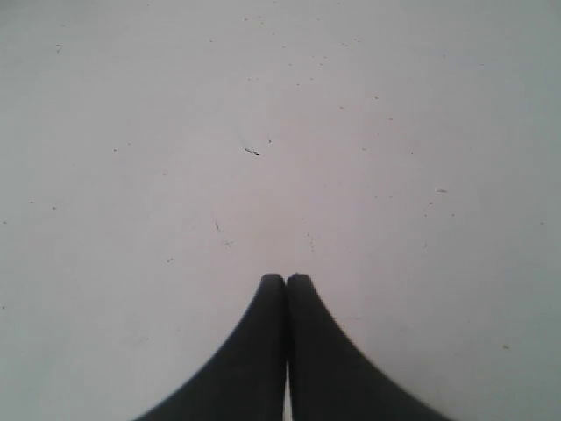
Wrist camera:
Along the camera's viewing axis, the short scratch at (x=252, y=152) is 31.8 centimeters out.
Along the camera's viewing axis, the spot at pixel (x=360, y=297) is 23.3 centimeters out.
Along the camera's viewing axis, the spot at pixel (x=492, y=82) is 35.3 centimeters out.
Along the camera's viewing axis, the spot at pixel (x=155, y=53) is 41.5 centimeters out.
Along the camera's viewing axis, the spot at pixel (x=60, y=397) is 21.6 centimeters out.
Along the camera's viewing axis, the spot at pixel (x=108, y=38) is 44.2 centimeters out.
